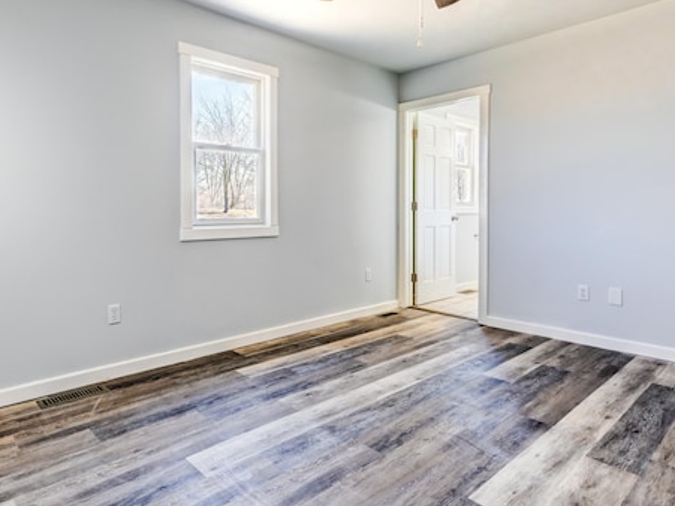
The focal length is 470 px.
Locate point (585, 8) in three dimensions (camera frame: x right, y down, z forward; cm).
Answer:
(176, -175, 357)

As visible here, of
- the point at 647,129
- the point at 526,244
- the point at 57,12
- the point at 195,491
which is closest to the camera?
the point at 195,491

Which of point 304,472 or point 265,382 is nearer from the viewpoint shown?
point 304,472

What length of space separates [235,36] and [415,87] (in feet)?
6.99

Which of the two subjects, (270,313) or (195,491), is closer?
(195,491)

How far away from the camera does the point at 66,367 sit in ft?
8.87

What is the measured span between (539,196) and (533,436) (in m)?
2.41

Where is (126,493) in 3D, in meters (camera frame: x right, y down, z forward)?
(-0.83, 0.94, 1.73)

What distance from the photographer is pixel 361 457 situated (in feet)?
6.82

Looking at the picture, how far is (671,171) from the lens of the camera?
139 inches

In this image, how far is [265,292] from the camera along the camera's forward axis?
3.85 m

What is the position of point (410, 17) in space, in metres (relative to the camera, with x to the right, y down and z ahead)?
(0.53, -1.76, 3.61)

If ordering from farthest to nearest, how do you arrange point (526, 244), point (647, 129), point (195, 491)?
point (526, 244)
point (647, 129)
point (195, 491)

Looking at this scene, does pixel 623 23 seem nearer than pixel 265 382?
No

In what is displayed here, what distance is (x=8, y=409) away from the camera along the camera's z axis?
2.40 m

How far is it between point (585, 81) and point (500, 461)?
123 inches

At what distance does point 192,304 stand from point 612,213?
10.7 feet

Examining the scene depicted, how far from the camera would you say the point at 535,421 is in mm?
2505

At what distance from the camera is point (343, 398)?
2702mm

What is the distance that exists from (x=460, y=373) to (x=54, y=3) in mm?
3375

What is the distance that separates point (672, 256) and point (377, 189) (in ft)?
8.09

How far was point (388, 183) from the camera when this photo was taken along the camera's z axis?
16.5 ft

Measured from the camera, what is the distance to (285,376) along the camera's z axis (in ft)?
9.98
